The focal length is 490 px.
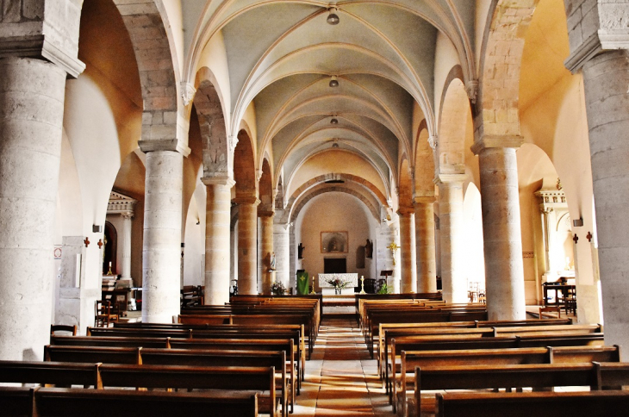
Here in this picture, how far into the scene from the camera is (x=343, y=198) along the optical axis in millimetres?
32344

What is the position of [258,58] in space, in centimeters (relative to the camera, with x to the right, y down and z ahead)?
(-137, -371, 1205)

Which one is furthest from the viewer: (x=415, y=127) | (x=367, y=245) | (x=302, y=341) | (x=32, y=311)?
(x=367, y=245)

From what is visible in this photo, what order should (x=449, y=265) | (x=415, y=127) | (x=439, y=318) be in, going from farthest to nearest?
(x=415, y=127)
(x=449, y=265)
(x=439, y=318)

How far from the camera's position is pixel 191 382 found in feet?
10.6

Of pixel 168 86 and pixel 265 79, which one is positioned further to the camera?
pixel 265 79

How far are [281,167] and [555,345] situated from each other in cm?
1606

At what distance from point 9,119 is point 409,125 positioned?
43.9 ft

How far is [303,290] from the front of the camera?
25156 mm

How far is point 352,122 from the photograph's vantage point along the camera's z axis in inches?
759

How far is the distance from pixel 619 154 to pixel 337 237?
28.2 metres

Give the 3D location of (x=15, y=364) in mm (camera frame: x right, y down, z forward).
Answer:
(-2076, 1087, 3396)

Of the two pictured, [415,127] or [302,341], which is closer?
[302,341]

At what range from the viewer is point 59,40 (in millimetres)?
4367

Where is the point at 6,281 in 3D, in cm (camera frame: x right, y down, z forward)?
(-247, 58, 392)

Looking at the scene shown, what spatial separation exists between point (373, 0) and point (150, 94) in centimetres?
504

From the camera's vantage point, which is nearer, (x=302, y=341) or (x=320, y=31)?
(x=302, y=341)

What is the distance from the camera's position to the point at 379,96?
51.3 feet

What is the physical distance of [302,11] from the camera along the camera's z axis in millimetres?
11203

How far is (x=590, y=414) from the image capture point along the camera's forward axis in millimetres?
2453

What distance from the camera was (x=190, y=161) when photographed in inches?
618

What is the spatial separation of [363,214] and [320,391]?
26.7 metres

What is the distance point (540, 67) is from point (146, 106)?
28.2ft
